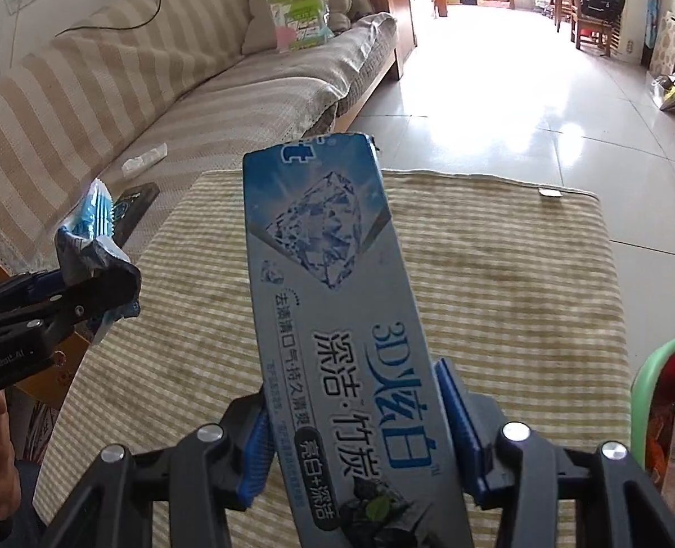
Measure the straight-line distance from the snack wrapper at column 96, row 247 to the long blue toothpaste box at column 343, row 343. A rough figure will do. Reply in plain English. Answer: The direct distance between the snack wrapper at column 96, row 247 and the long blue toothpaste box at column 343, row 343 works out to 0.12 m.
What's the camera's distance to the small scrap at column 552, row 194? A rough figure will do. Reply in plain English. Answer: The small scrap at column 552, row 194 sits 0.31 m from the camera.
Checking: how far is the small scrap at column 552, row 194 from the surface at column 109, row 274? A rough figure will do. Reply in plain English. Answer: The estimated distance from the surface at column 109, row 274 to the small scrap at column 552, row 194 is 0.39 m.
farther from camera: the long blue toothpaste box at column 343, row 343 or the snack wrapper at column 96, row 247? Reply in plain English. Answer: Of the long blue toothpaste box at column 343, row 343 and the snack wrapper at column 96, row 247, the more distant from the viewpoint is the snack wrapper.
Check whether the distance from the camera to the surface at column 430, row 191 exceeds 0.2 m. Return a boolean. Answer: true
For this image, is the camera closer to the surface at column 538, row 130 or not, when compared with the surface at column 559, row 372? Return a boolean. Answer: false
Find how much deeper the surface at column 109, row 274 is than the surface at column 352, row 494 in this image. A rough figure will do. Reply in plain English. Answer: Seen from the camera, the surface at column 109, row 274 lies further off than the surface at column 352, row 494 by about 0.07 m.
